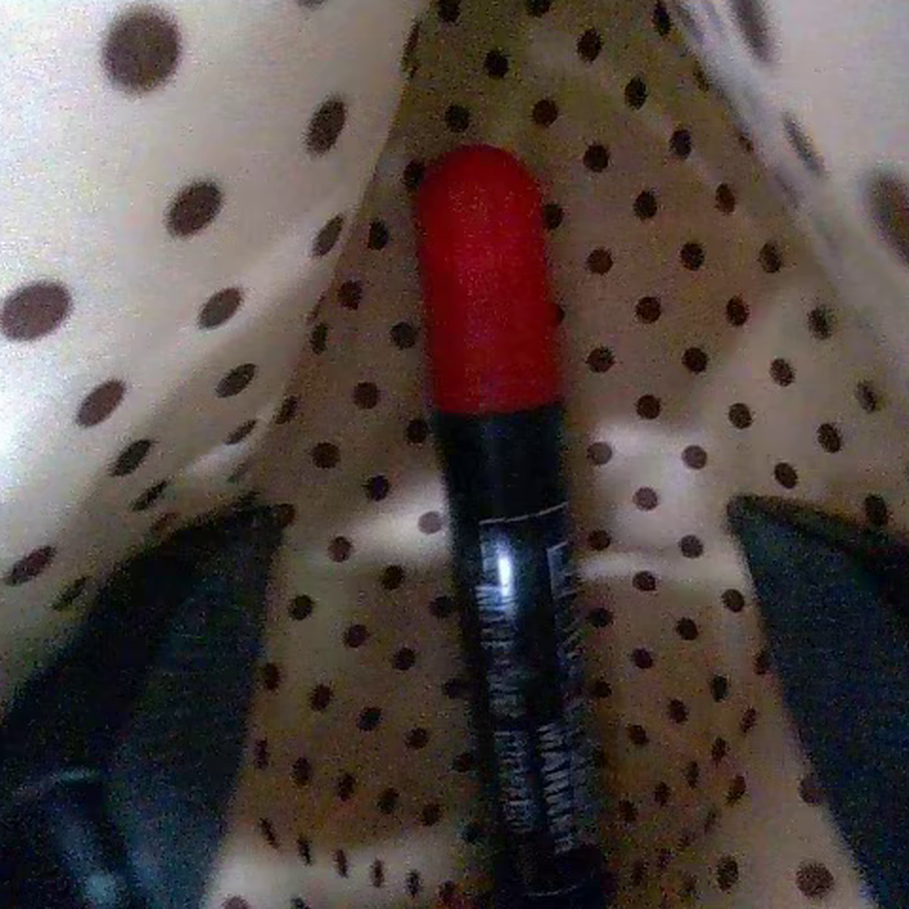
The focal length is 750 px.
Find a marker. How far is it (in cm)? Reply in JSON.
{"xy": [493, 364], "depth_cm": 9.8}
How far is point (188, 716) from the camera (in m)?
0.070
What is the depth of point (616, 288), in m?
0.107
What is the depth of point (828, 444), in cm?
10.1
